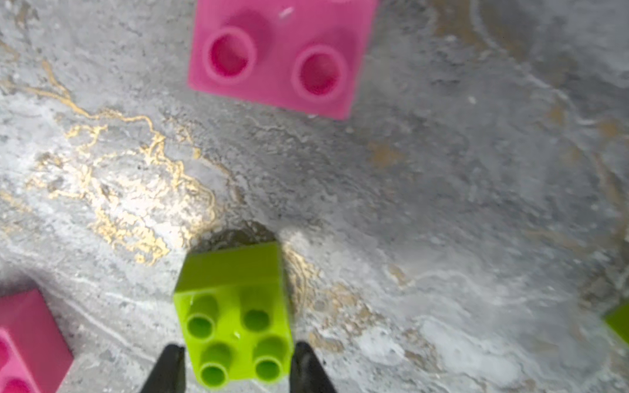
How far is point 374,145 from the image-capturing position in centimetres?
12.0

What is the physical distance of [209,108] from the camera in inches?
4.33

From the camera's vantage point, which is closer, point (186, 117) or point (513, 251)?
point (186, 117)

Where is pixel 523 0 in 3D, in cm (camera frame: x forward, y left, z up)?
(10.8, -5.3, 4.8)

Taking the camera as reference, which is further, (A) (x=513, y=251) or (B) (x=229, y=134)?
(A) (x=513, y=251)

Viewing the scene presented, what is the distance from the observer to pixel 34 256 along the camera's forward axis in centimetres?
12.3

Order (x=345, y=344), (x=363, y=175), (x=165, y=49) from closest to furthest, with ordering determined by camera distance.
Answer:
(x=165, y=49), (x=363, y=175), (x=345, y=344)

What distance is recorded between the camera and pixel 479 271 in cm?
14.0

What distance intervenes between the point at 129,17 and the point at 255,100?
0.055 m

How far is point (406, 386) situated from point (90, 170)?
129mm

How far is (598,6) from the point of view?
0.111m

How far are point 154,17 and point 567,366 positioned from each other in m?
0.170

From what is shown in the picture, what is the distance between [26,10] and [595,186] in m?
0.170

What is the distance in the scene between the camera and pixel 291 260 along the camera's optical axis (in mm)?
132

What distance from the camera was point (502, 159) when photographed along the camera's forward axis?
12.6 centimetres

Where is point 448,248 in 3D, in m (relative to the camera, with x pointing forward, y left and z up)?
(0.136, -0.040, -0.014)

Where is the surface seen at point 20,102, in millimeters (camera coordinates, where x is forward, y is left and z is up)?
(102, 88, 26)

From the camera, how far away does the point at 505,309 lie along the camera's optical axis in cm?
14.7

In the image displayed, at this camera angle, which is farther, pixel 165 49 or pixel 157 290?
pixel 157 290

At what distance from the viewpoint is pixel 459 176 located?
12.6 cm

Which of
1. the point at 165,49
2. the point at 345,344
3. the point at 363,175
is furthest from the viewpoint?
the point at 345,344

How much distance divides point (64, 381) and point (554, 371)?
0.174m
